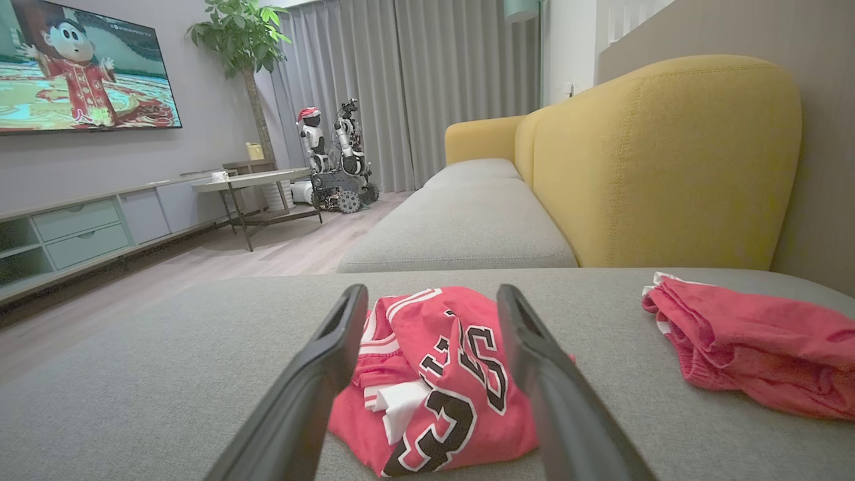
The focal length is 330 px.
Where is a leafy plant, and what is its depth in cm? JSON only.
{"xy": [238, 35], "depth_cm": 276.9}
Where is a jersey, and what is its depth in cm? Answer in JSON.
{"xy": [452, 373], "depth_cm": 20.7}
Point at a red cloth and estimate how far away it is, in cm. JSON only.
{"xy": [764, 346], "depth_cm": 22.5}
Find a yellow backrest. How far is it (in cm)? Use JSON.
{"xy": [657, 169], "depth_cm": 54.4}
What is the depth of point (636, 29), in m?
1.133
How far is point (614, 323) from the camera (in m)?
0.349
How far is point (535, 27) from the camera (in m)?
3.114
